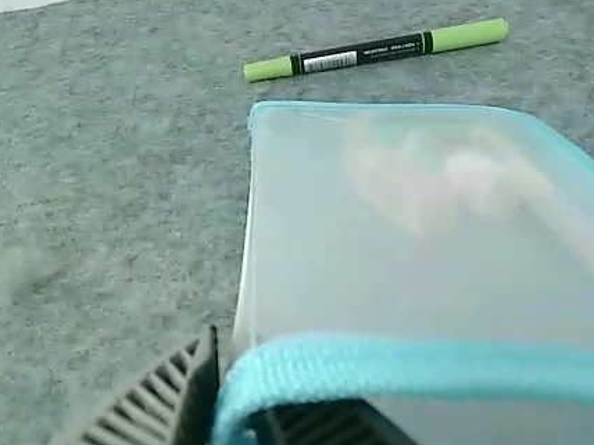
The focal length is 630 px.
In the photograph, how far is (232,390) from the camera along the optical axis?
0.108m

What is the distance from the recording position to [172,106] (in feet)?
1.075

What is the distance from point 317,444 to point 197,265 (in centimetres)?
16.3

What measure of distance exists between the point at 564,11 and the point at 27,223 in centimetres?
30.2

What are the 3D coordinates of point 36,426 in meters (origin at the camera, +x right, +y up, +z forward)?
(-0.088, -0.069, 0.209)

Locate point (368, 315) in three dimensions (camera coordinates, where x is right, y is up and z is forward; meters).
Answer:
(0.022, -0.029, 0.196)

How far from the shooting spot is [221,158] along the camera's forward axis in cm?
29.6

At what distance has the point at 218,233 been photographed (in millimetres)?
262

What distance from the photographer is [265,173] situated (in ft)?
0.798

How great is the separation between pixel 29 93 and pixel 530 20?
27.9 centimetres

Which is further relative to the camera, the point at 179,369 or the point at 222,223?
the point at 222,223

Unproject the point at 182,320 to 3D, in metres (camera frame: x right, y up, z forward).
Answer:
(-0.043, -0.037, 0.233)

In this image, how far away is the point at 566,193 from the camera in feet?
0.795

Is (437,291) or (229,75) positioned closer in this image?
(437,291)

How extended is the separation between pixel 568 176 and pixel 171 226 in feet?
0.534

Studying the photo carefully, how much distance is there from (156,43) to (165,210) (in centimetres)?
14.0

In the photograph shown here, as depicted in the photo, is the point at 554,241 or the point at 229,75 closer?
the point at 554,241

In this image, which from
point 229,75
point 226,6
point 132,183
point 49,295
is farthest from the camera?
point 226,6

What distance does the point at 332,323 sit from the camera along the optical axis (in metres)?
0.191

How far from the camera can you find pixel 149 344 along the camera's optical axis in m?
0.227

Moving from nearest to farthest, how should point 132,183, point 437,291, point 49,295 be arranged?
point 437,291 → point 49,295 → point 132,183

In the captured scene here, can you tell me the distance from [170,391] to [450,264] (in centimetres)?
13.8

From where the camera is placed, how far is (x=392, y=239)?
0.727ft
